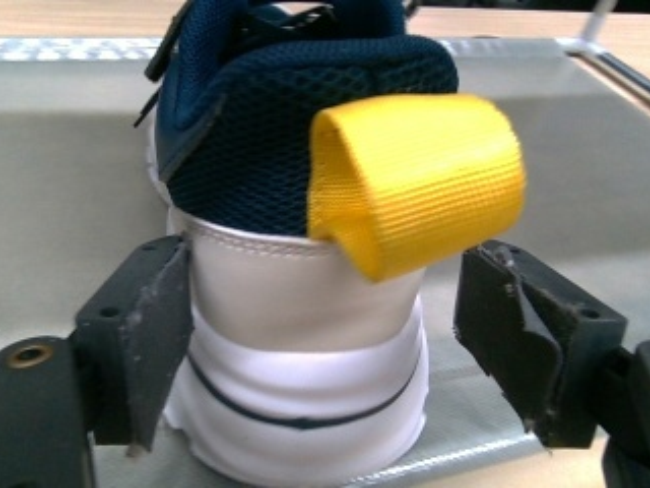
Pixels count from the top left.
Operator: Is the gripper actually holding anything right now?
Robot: No, its jaws are open on either side of the shoe's heel without clearly gripping it.
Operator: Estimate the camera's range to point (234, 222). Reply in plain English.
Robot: The camera sees point (234, 222) at a depth of 3.2 inches.
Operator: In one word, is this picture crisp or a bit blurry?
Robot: Blurry
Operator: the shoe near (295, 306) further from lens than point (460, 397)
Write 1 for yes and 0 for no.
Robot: 0
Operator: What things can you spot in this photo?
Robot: There is a navy and white shoe with a yellow strap loop at its heel, two black gripper jaws, and a grey mat on a light wooden surface.
